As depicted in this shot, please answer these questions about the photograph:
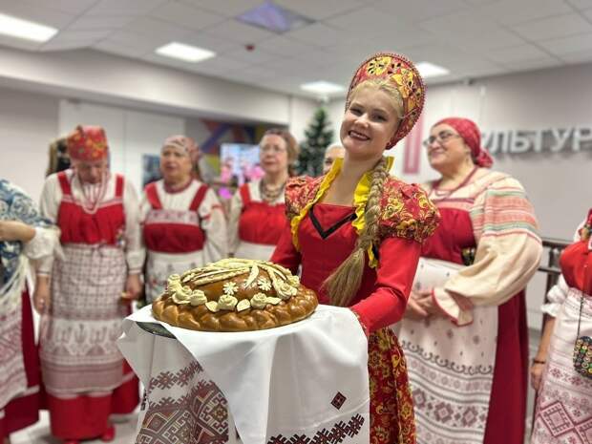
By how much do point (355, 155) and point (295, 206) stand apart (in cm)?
24

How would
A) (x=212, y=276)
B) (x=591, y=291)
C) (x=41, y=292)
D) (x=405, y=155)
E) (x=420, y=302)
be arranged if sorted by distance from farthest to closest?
(x=405, y=155), (x=41, y=292), (x=420, y=302), (x=591, y=291), (x=212, y=276)

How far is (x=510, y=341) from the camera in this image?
2086 millimetres

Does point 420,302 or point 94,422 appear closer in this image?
point 420,302

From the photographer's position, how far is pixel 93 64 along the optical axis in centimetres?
706

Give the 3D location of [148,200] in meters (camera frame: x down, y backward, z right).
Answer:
(-0.14, -3.00, -0.91)

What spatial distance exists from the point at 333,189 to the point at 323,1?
12.7 feet

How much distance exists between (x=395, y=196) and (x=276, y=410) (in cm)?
61

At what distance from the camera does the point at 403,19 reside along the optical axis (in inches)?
199

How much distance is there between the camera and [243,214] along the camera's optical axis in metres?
3.11

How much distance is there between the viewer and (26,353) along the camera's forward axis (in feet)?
8.63

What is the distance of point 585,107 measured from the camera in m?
6.43

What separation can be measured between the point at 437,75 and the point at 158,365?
7368 millimetres

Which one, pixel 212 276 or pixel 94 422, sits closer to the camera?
pixel 212 276

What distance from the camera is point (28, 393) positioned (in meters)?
2.65

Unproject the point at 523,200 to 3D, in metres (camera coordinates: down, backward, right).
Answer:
(-0.09, -2.05, 0.96)

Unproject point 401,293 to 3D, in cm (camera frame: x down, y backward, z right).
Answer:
(17, -117, 25)

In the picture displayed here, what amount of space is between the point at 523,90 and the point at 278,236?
5.66 m

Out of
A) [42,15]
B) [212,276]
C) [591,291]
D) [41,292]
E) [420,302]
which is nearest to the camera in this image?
[212,276]

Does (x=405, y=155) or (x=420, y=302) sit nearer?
(x=420, y=302)

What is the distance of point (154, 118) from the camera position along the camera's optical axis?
9.47 metres

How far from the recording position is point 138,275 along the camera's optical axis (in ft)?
9.47

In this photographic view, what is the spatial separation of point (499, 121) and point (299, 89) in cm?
360
